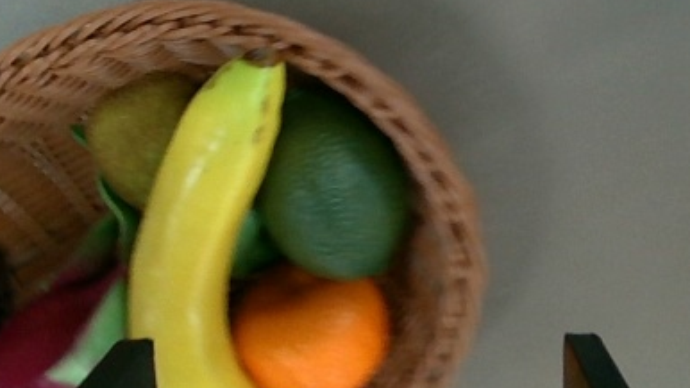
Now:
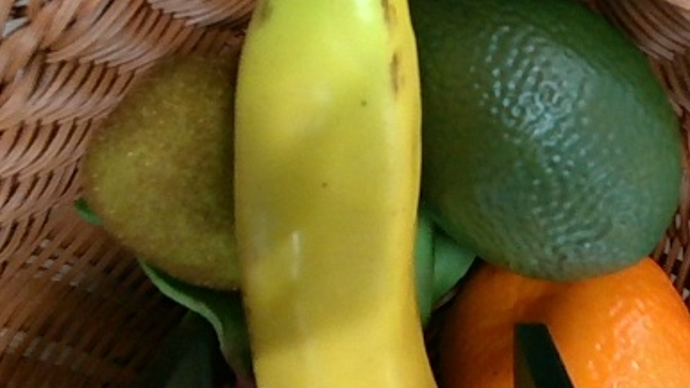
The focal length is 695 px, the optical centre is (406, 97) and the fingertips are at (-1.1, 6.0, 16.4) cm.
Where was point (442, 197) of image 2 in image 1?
[267, 203]
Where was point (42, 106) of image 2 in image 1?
[86, 72]
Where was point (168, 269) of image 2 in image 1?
[111, 183]
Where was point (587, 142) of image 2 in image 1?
[343, 205]
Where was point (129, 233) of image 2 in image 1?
[102, 155]
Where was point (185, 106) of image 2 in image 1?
[158, 103]
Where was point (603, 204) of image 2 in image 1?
[342, 239]
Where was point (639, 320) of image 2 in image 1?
[348, 315]
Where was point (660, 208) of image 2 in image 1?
[374, 254]
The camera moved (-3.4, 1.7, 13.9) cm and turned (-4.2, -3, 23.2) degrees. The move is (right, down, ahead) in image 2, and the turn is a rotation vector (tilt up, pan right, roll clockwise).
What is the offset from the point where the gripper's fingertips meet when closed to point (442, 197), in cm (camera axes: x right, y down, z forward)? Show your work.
Same point in image 1: (267, 203)
Lens distortion: small
Without the rotation = (267, 203) rotated by (4.2, 3, -23.2) degrees = (347, 190)
Parallax in x = 347 - 442 = -95 px
Pixels from centre = 347 - 406 = -59 px
Depth = (focal length * move right - pixels from centre * move ahead) / parallax = (695 * (-3.4) - (-59) * 13.9) / (-95) = (-2363 - (-820.1)) / (-95) = -1542.9 / (-95) = 16.2 cm
Right of the camera = (x - centre x) * depth / focal length = (442 - 406) * 16.2 / 695 = 0.8 cm
Down from the camera = (y - centre y) * depth / focal length = (197 - 97) * 16.2 / 695 = 2.3 cm
From the fingertips = (right, down, depth) - fingertips = (0.8, 2.3, 16.2) - (-1.1, 6.0, 16.4) = (1.9, -3.7, -0.2) cm
Would the fingertips close on that exact spot? no
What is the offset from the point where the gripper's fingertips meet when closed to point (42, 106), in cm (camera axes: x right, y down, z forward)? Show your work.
Same point in image 1: (86, 72)
Lens distortion: small
Without the rotation = (86, 72) rotated by (4.2, 3, -23.2) degrees = (134, 142)
Parallax in x = 134 - 42 = 92 px
Pixels from centre = 134 - 406 = -272 px
Depth = (focal length * move right - pixels from centre * move ahead) / parallax = (695 * (-3.4) - (-272) * 13.9) / 92 = (-2363 - (-3780.8)) / 92 = 1417.8 / 92 = 15.4 cm
Right of the camera = (x - centre x) * depth / focal length = (42 - 406) * 15.4 / 695 = -8.1 cm
Down from the camera = (y - centre y) * depth / focal length = (106 - 97) * 15.4 / 695 = 0.2 cm
From the fingertips = (right, down, depth) - fingertips = (-8.1, 0.2, 15.4) - (-1.1, 6.0, 16.4) = (-7.0, -5.8, -1.0) cm
Would the fingertips close on that exact spot? no
